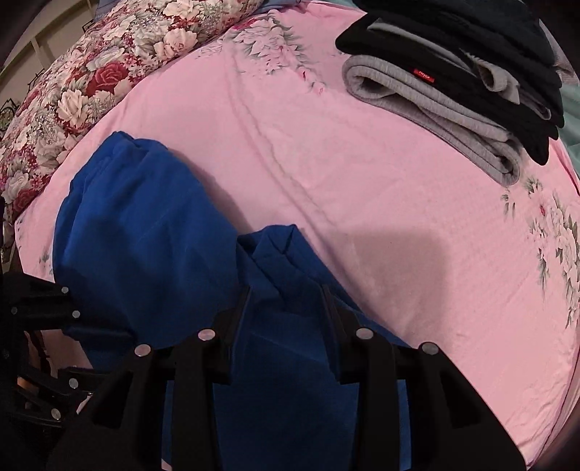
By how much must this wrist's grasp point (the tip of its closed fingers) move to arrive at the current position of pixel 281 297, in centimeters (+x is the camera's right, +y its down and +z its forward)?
(-0.5, 0.2, 0.9)

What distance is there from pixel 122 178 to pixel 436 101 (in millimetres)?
298

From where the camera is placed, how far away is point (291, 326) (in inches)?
5.18

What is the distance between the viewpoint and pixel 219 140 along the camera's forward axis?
20.2 cm

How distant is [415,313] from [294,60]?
0.322 metres

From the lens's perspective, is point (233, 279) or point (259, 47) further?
point (259, 47)

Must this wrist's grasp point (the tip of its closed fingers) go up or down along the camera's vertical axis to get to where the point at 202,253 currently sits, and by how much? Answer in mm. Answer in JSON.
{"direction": "up", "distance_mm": 26}

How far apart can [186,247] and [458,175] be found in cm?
25.8

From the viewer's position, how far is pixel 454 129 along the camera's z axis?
0.550 feet

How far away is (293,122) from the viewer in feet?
0.669

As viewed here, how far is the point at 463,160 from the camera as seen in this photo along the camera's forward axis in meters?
0.180

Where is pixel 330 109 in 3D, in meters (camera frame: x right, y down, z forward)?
(0.045, -0.136, 0.208)

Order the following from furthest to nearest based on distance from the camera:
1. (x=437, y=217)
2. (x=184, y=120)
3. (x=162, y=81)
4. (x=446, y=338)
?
(x=162, y=81), (x=184, y=120), (x=437, y=217), (x=446, y=338)

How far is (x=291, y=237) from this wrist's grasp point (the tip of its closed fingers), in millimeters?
43

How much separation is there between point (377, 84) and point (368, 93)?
16mm

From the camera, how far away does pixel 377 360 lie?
0.202ft

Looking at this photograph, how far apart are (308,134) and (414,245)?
0.138 meters

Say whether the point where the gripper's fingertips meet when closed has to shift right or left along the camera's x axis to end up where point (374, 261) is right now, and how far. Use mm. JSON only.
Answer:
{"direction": "right", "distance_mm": 62}

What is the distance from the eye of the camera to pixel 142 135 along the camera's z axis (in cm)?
22.0

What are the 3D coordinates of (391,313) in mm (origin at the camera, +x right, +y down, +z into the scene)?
(74, 55, 140)

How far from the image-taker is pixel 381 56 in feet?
0.490

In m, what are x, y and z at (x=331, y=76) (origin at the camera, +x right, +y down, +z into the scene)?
(0.056, -0.204, 0.227)

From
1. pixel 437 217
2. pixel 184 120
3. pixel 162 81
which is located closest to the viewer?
pixel 437 217

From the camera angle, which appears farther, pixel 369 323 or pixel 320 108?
pixel 320 108

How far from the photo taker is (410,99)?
164 millimetres

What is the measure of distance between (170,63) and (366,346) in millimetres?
494

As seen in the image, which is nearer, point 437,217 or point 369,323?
point 369,323
